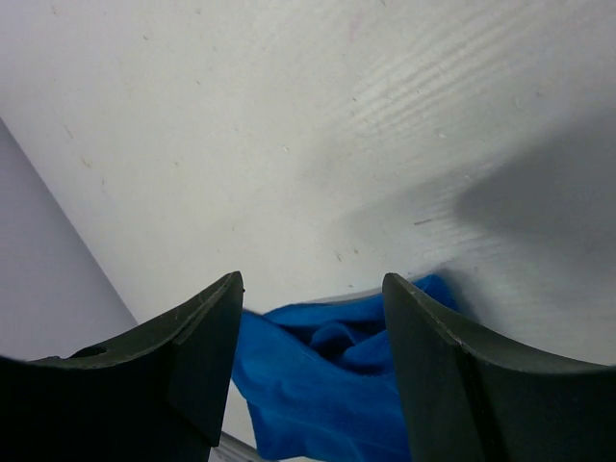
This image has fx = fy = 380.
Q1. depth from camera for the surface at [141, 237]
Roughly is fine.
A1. 44 centimeters

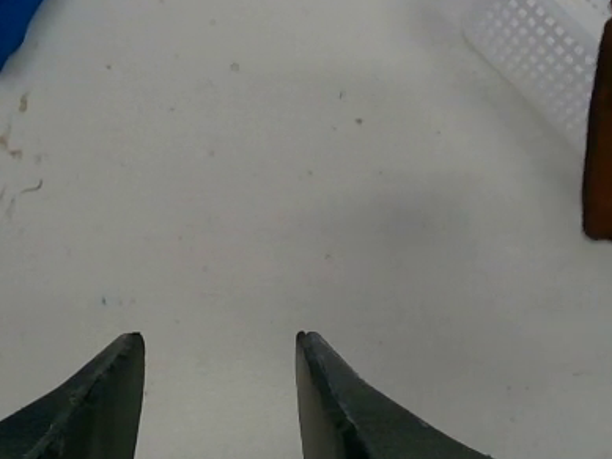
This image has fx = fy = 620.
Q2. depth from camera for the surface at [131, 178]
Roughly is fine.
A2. 42 centimeters

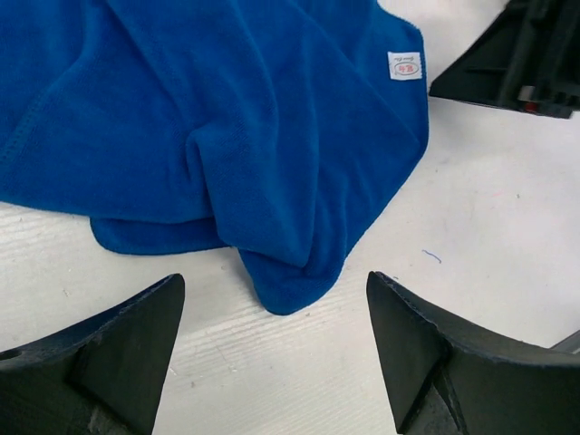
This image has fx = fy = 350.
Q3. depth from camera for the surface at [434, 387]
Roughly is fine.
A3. 8 centimeters

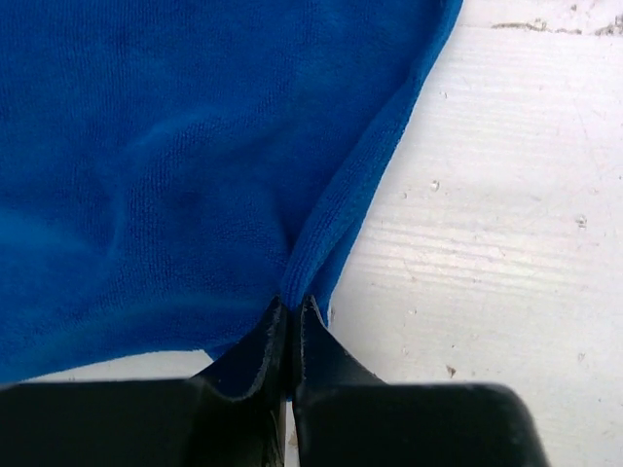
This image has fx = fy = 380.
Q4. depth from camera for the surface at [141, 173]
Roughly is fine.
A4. 15 centimeters

